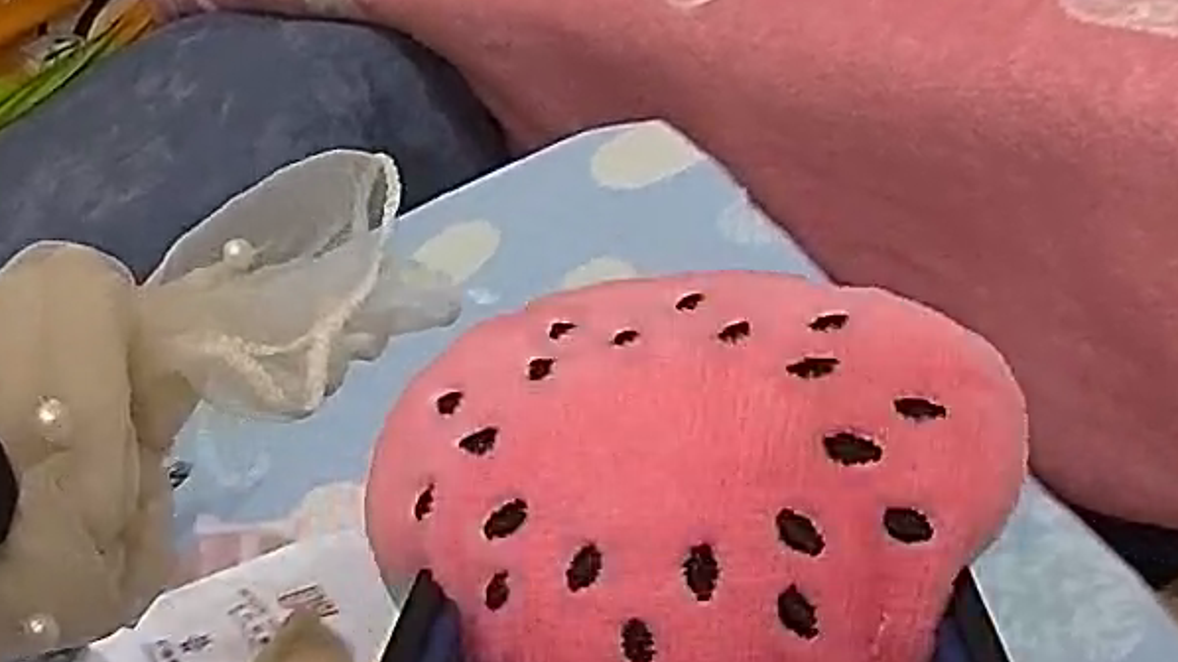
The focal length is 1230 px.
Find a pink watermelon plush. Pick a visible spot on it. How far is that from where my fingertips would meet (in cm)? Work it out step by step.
Where the fingertips would meet: pixel (702, 639), depth ≈ 12.9 cm
Pink watermelon plush: pixel (700, 511), depth ≈ 10.8 cm
Ahead = object depth − fingertip depth = 10.8 − 12.9 = -2.1 cm
Right of the fingertips ≈ 0.0 cm
Down from the fingertips ≈ -1.8 cm
Total distance = √(ahead² + right² + down²) = √((-2.1)² + 0.0² + (-1.8)²) = 2.8 cm
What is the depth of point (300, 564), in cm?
39.9
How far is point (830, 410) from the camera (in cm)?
11.4
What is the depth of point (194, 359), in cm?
18.5
